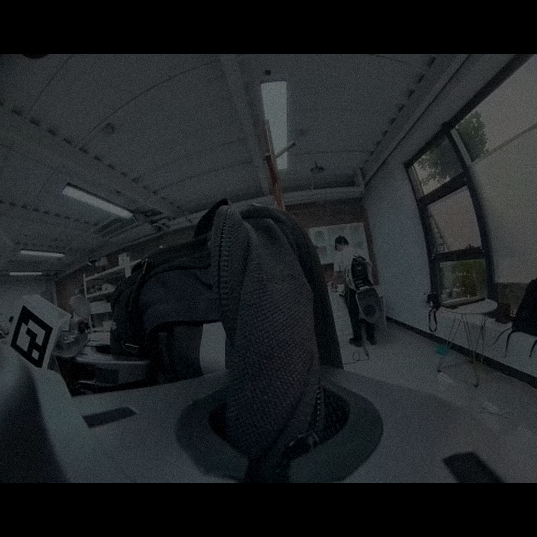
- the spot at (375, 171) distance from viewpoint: 7.6 ft
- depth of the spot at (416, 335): 5.6 ft
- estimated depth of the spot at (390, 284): 8.0 ft
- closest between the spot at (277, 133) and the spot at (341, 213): the spot at (277, 133)
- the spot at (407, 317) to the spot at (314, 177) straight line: 9.5 ft
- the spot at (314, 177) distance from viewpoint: 9.1 ft
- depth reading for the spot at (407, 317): 6.6 ft
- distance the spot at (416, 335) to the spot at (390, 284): 3.3 ft
